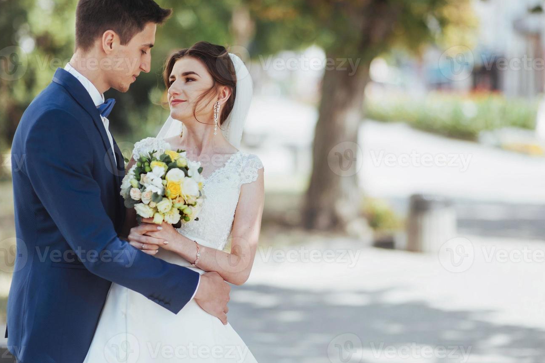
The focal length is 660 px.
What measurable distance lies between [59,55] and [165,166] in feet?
51.5

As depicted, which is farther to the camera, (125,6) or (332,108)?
(332,108)

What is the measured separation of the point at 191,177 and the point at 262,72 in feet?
164

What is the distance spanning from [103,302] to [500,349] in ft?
14.7

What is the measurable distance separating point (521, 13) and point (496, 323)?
31.6 meters

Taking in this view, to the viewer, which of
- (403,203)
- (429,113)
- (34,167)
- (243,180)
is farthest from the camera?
(429,113)

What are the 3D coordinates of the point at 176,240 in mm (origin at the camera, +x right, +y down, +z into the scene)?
(-400, 244, 2720)

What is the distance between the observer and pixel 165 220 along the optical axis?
2.63 metres

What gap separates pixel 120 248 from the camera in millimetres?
2462

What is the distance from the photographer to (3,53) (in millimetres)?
16768

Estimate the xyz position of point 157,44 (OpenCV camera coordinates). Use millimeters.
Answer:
(-3302, -3961, 18833)

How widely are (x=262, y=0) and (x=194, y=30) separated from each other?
389 inches

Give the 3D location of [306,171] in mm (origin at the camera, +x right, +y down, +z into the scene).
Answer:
(1003, -288, 19188)

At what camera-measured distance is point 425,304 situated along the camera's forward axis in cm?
756

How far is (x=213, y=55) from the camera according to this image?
10.1 feet

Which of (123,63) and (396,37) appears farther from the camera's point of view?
(396,37)

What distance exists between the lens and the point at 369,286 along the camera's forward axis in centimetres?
833

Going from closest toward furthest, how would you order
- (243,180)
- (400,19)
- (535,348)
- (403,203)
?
(243,180) → (535,348) → (400,19) → (403,203)

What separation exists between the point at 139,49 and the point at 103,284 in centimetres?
99

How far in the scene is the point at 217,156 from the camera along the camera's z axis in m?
3.15

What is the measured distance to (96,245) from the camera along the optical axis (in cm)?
240

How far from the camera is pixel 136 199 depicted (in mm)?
2571

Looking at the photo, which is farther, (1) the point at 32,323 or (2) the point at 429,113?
(2) the point at 429,113
